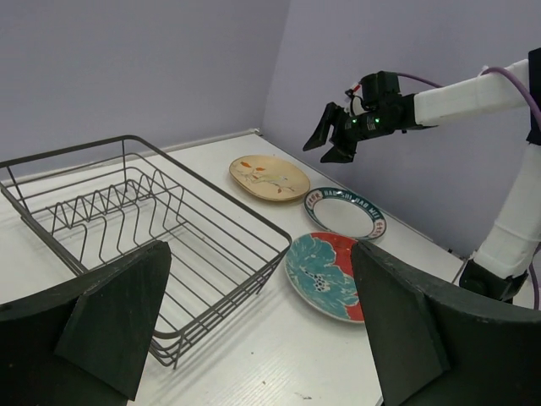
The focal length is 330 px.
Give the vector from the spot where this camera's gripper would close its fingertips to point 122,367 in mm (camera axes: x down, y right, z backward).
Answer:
(34, -41, 47)

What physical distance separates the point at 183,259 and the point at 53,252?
0.198 metres

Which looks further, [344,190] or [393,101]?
[344,190]

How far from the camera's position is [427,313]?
76mm

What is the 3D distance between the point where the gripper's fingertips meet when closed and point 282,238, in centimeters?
52.9

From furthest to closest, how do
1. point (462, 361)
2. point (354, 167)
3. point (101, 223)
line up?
point (354, 167)
point (101, 223)
point (462, 361)

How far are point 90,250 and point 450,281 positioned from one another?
27.10 inches

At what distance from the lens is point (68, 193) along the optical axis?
24.88 inches

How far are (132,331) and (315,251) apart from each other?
1.806 ft

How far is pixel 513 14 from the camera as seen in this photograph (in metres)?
0.614

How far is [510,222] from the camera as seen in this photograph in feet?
1.522

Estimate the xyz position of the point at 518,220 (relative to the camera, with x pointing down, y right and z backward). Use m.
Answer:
(0.017, 0.341, -0.454)

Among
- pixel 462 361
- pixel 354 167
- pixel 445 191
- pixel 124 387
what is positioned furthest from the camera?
pixel 354 167

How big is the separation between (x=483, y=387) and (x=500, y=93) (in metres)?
0.520

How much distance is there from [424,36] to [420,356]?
819 millimetres

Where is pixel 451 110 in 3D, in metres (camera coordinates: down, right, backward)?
(-0.154, 0.283, -0.519)

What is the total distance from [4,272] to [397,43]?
2.871 ft

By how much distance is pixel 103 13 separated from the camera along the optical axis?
1.969 feet

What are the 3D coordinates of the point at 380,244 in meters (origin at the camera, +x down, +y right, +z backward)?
(0.082, 0.240, -0.734)

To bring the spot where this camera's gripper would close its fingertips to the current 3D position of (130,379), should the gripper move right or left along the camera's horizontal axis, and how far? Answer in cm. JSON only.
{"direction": "left", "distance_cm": 4.1}

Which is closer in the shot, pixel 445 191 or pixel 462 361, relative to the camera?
pixel 462 361

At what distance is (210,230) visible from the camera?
0.640m

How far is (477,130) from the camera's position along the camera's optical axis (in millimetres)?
710

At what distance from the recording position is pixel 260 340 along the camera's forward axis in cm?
47.6

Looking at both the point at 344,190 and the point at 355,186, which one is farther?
the point at 355,186

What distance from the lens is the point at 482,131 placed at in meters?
0.705

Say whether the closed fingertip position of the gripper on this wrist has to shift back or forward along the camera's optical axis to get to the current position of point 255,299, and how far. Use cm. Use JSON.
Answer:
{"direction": "forward", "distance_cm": 38.5}
